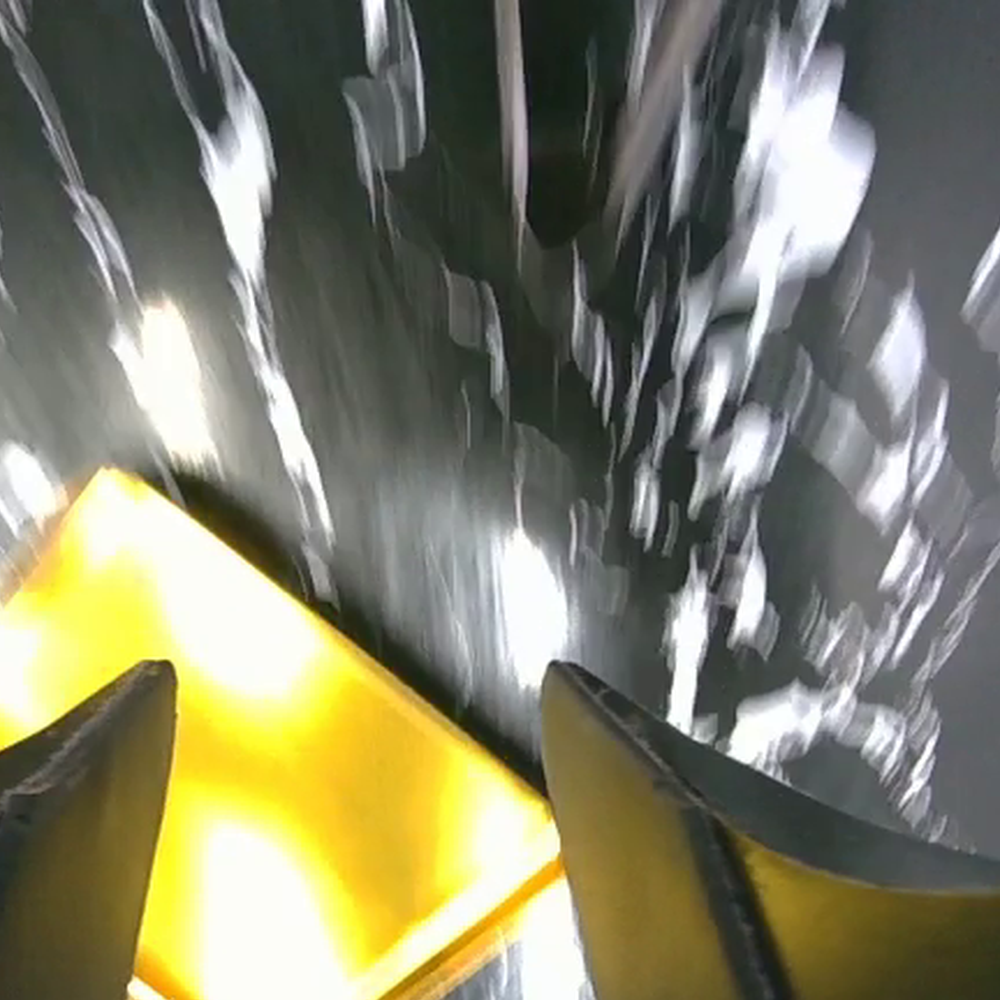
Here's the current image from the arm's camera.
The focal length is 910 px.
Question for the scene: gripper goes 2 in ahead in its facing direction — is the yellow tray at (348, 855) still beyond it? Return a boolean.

False

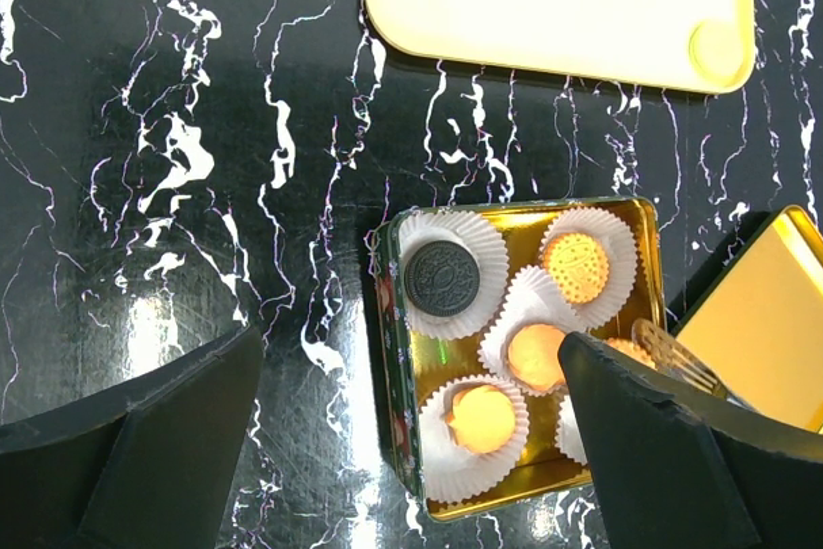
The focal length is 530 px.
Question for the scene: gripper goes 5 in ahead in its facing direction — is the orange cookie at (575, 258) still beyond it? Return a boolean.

True

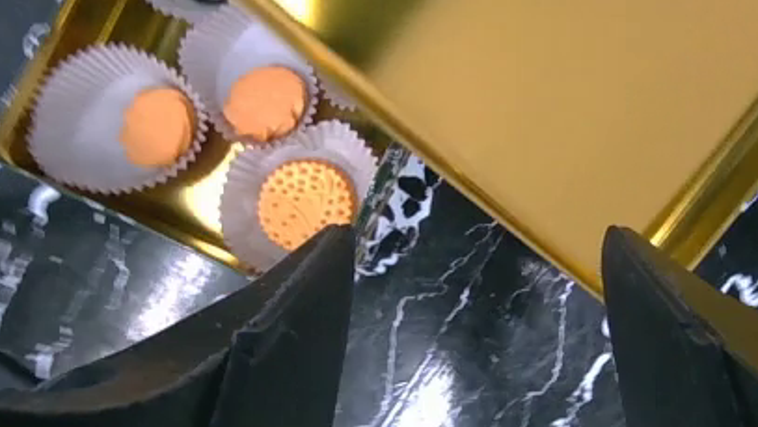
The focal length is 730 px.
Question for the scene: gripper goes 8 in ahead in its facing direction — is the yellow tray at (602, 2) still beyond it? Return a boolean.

False

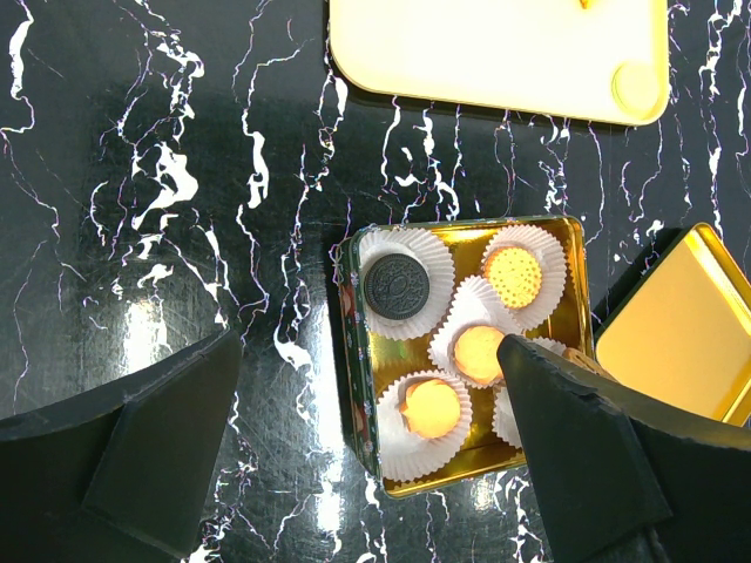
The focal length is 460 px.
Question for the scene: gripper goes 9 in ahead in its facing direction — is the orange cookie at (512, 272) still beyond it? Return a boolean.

False

